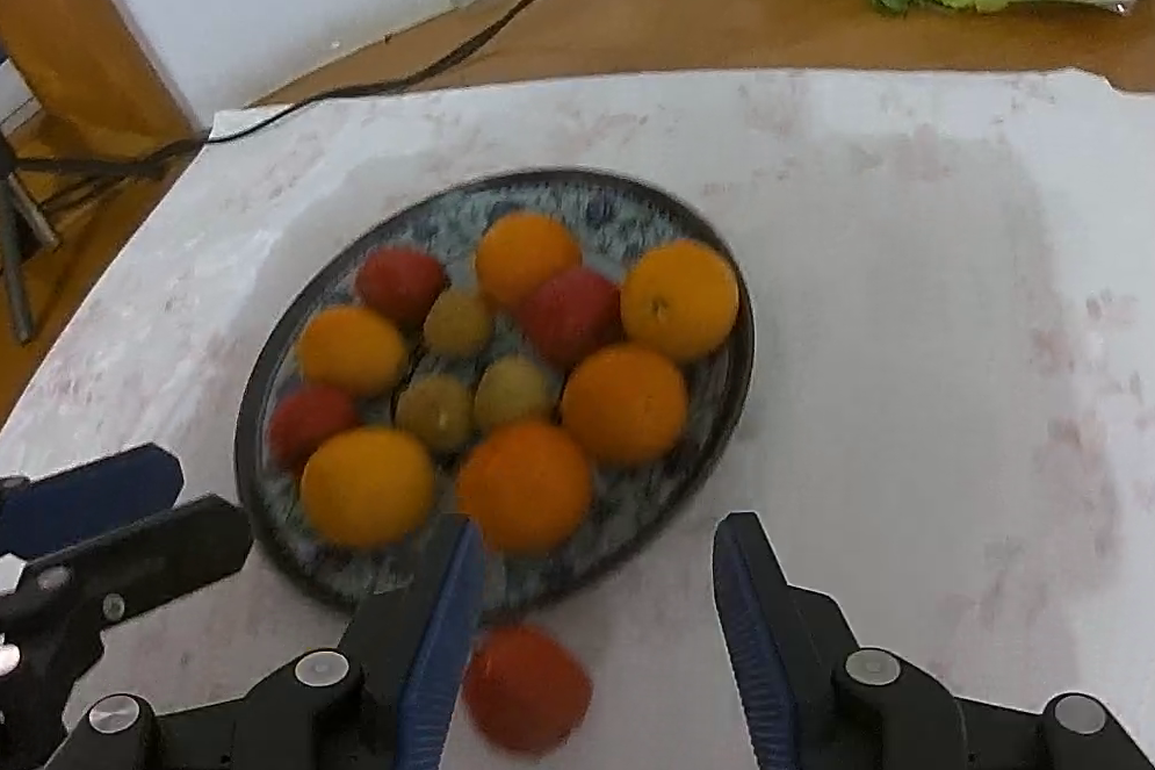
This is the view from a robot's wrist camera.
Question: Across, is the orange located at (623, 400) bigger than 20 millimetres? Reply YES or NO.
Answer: YES

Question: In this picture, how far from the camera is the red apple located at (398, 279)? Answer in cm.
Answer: approximately 23.4 centimetres

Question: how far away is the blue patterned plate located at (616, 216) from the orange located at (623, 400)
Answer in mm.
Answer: approximately 96 millimetres

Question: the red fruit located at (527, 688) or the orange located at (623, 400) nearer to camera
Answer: the red fruit

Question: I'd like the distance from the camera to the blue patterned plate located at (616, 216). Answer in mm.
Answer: approximately 253 millimetres

